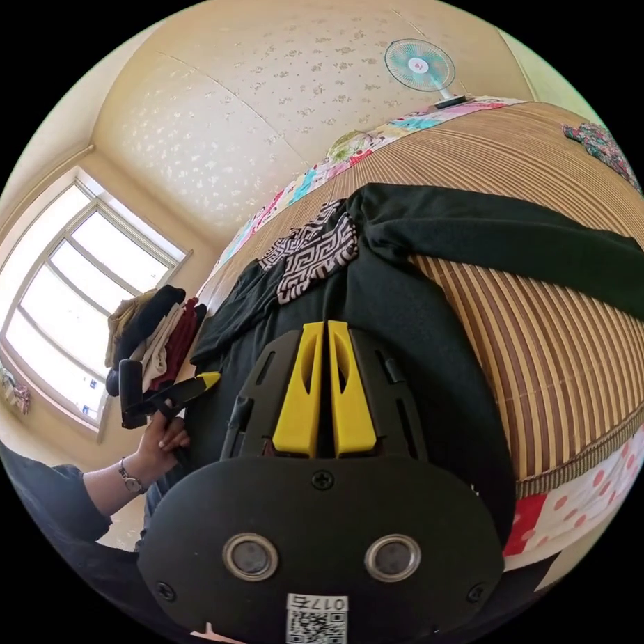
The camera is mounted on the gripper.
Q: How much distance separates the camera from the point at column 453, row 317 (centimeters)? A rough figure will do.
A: about 10 centimeters
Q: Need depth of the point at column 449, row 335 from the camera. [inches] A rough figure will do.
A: about 4 inches
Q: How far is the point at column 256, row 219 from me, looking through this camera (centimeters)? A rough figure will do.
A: about 128 centimeters
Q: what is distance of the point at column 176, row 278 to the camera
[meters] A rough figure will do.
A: about 1.54 meters
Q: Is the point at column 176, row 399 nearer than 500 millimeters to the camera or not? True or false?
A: true
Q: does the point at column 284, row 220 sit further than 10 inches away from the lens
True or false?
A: true
